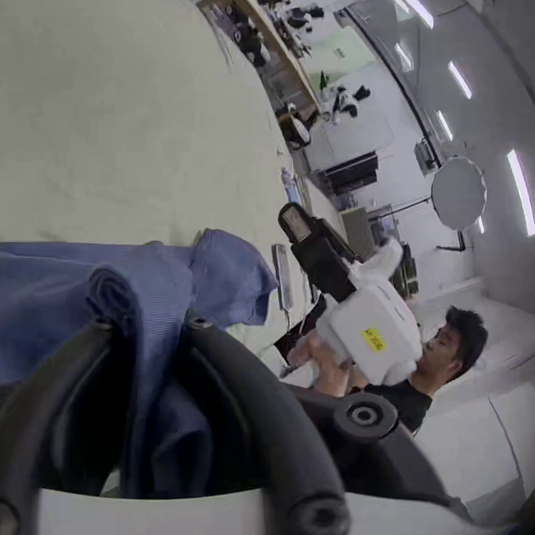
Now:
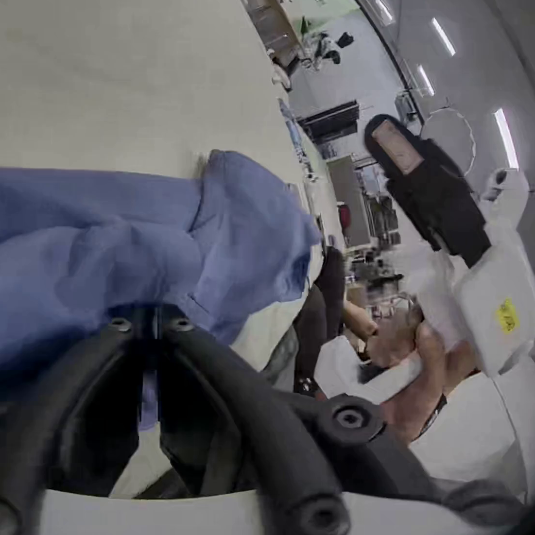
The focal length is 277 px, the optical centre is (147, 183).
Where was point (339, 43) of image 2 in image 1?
[357, 97]
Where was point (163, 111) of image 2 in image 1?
[176, 208]
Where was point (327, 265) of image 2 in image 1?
[318, 311]
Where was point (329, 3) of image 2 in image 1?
[348, 56]
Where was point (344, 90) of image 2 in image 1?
[363, 141]
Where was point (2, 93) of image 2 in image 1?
[103, 211]
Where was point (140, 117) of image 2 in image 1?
[163, 215]
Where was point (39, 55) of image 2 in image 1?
[116, 188]
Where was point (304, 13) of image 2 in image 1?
[323, 68]
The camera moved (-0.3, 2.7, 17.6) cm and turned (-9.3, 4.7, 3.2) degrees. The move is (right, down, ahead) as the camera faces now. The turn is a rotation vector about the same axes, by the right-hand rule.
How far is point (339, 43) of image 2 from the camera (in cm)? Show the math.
Same point in image 1: (357, 97)
Lens distortion: too large to triangulate
Estimated depth ≈ 305.0 cm
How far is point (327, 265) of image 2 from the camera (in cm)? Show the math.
Same point in image 1: (318, 311)
Lens distortion: too large to triangulate
Estimated depth ≈ 70.9 cm
